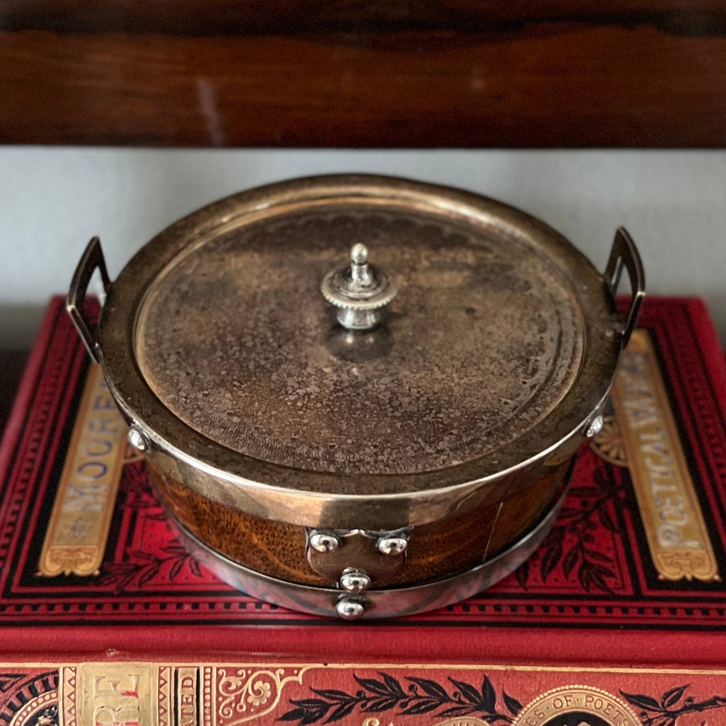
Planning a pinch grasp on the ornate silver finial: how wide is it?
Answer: 2.5 cm
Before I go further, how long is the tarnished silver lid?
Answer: 17.1 cm
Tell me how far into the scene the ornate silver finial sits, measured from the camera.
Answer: 41.9 cm
